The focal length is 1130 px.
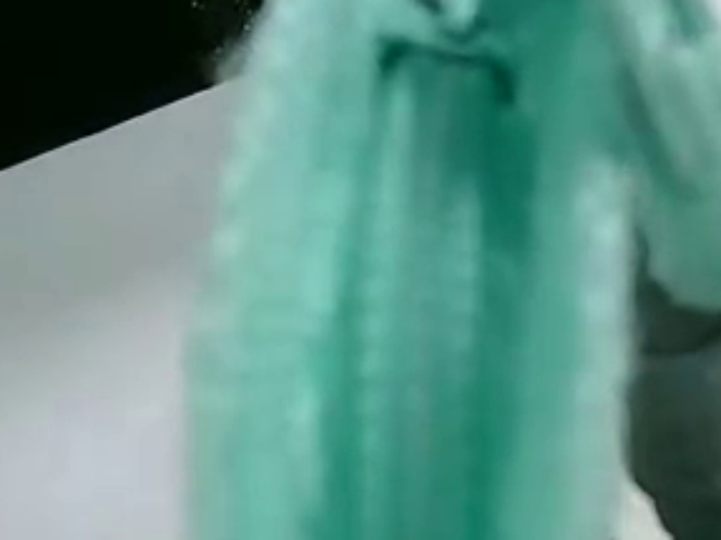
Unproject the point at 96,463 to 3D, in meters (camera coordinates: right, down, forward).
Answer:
(-0.072, 0.053, 0.328)

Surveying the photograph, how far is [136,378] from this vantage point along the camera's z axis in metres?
0.345

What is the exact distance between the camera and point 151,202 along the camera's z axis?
395 mm

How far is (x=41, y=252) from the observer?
0.389 metres

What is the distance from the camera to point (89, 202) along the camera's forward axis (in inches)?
15.77

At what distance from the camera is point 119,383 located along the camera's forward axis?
346 mm

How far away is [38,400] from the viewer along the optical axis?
0.348 m

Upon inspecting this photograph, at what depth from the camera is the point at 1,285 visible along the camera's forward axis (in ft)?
1.258

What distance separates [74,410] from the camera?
1.123ft

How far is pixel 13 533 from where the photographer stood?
31.9cm
